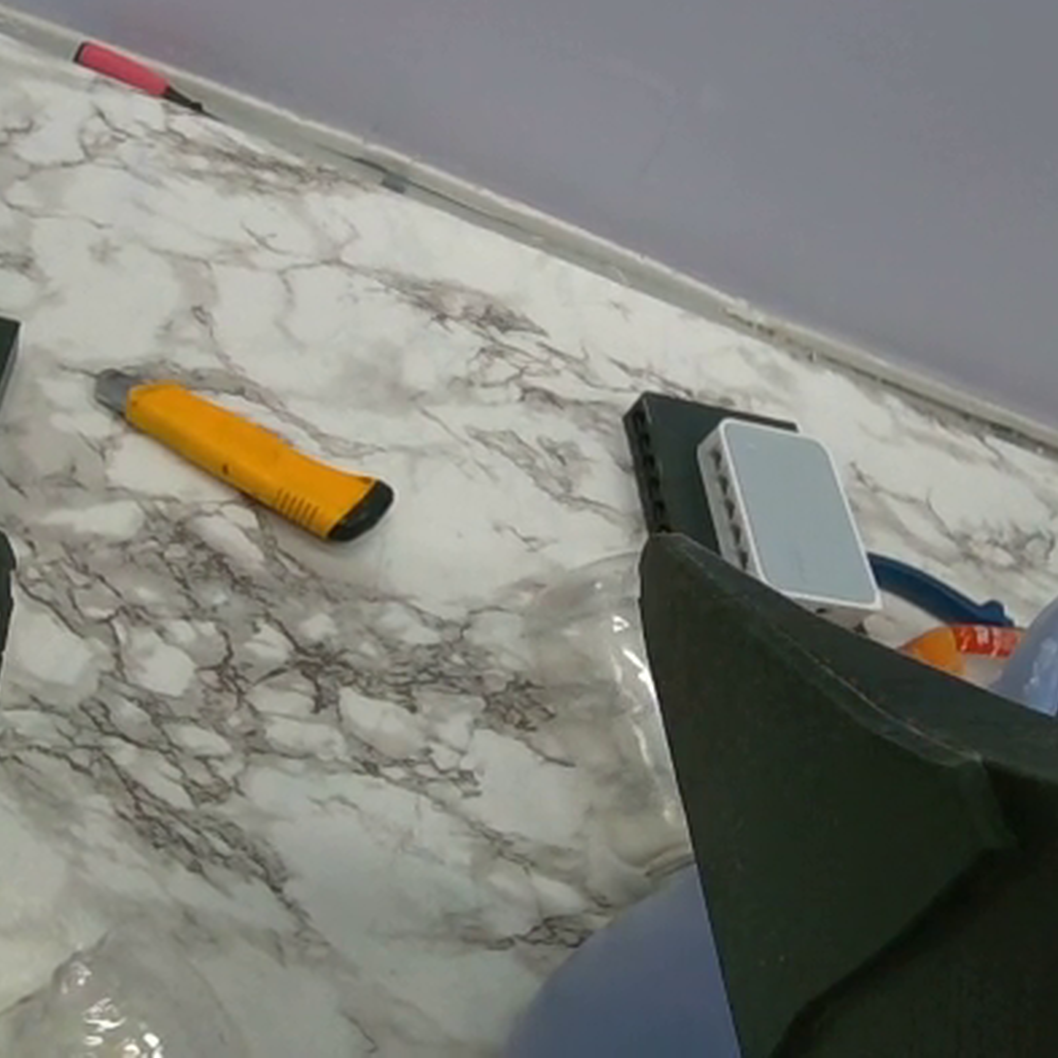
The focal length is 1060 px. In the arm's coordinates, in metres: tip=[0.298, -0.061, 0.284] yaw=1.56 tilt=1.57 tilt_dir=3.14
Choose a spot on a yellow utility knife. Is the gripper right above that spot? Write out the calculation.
Yellow utility knife: at (329, 504)
Where the gripper would land: (78, 971)
Gap right in the picture ≈ 0.074 m
Gap up in the picture ≈ 0.190 m
Picture right, in the arm's axes = (cos(yaw), sin(yaw)) = (cos(1.56), sin(1.56)) = (0.011, 1.000)
Picture up, in the arm's axes = (-sin(yaw), cos(yaw)) = (-1.000, 0.011)
Move = gap right · picture right + gap up · picture up = 0.074 · (0.011, 1.000) + 0.190 · (-1.000, 0.011) = (-0.189, 0.076) m
Goal = tip + move = (0.298, -0.061) + (-0.189, 0.076) = (0.109, 0.015) m
Distance to move = √((-0.189)² + 0.076²) = 0.204 m
Lined up (within 0.02 m)? 0.204 ≥ 0.02, so no
